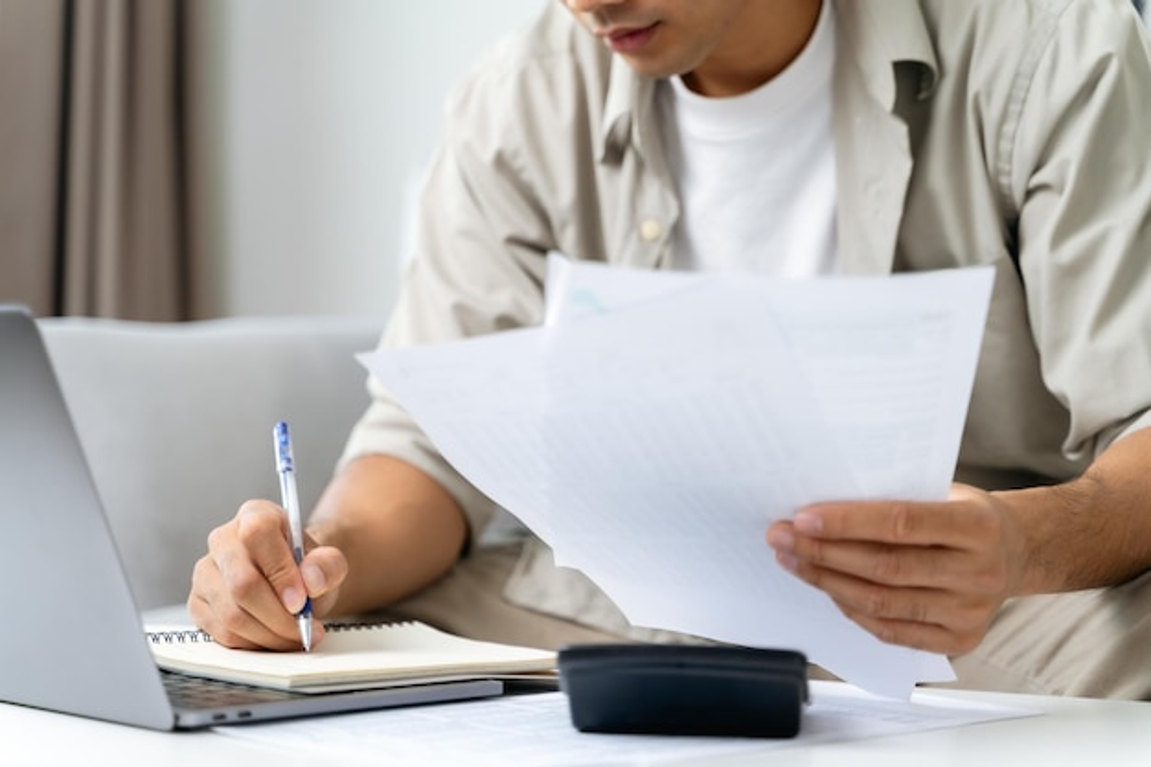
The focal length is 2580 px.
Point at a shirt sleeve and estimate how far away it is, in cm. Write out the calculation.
Position in the image: (462, 267)
Opposite edges: (421, 469), (506, 54)
Size in pixels = sqrt((506 - 421)^2 + (469 - 54)^2) = 424 px
True size ≈ 33.8 cm
Depth = focal length * true size / size in pixels = 2580 * 33.8 / 424 = 205.7 cm
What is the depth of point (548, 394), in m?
1.27
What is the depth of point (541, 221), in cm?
204.6
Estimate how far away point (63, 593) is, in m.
1.35
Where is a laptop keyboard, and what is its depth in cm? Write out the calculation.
Position in the image: (216, 692)
Opposite edges: (164, 686), (296, 696)
Size in pixels = sqrt((296 - 164)^2 + (696 - 686)^2) = 132 px
True size ≈ 7.2 cm
Depth = focal length * true size / size in pixels = 2580 * 7.2 / 132 = 140.7 cm
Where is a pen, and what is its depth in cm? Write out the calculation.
Position in the image: (293, 517)
Opposite edges: (280, 422), (309, 650)
Size in pixels = sqrt((309 - 280)^2 + (650 - 422)^2) = 230 px
True size ≈ 13.5 cm
Depth = focal length * true size / size in pixels = 2580 * 13.5 / 230 = 151.4 cm
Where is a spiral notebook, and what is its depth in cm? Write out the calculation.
Position in the image: (350, 657)
Opposite edges: (155, 657), (552, 661)
Size in pixels = sqrt((552 - 155)^2 + (661 - 657)^2) = 397 px
True size ≈ 22.6 cm
Depth = focal length * true size / size in pixels = 2580 * 22.6 / 397 = 146.9 cm
